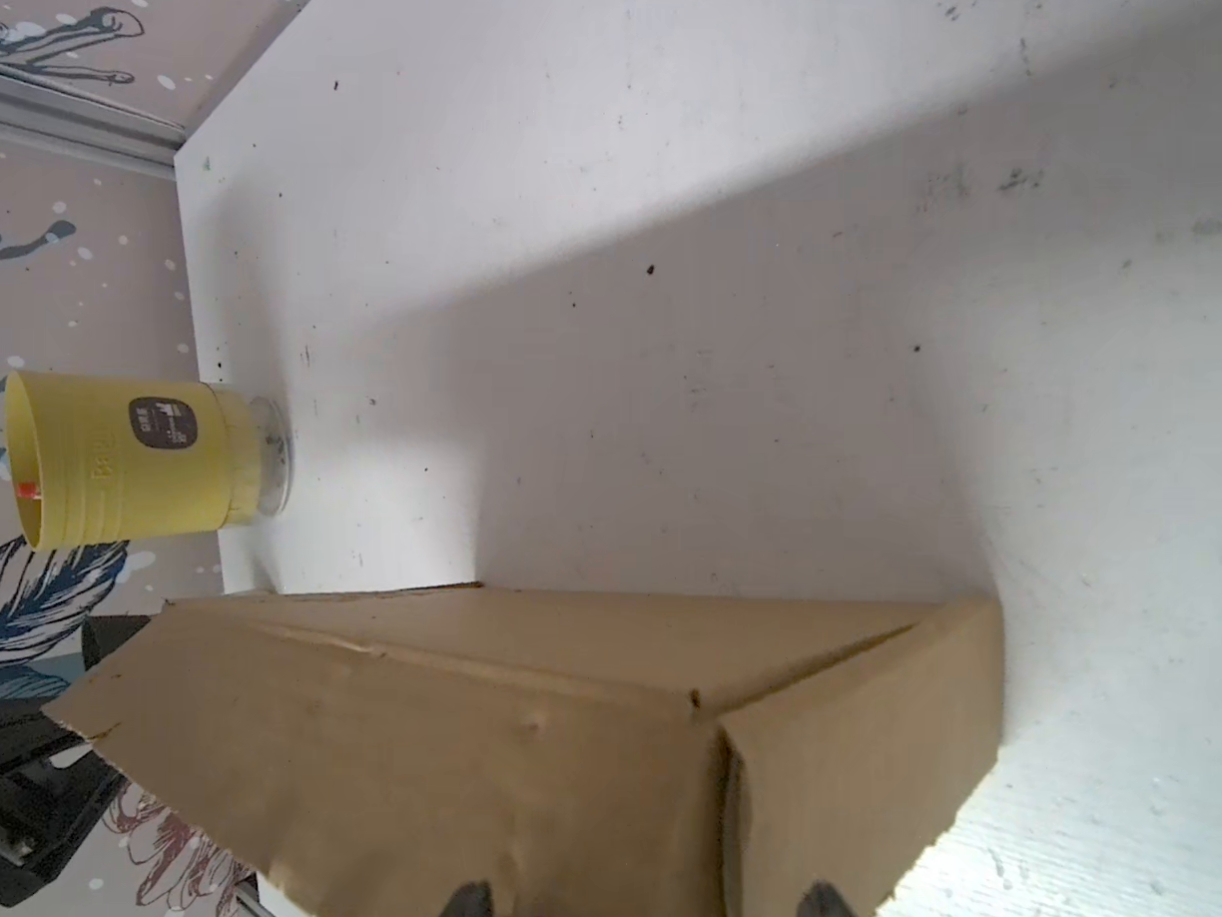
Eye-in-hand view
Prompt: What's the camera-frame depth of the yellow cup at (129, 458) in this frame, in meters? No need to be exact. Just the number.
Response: 0.46

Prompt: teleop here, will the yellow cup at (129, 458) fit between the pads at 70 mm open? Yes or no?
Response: No.

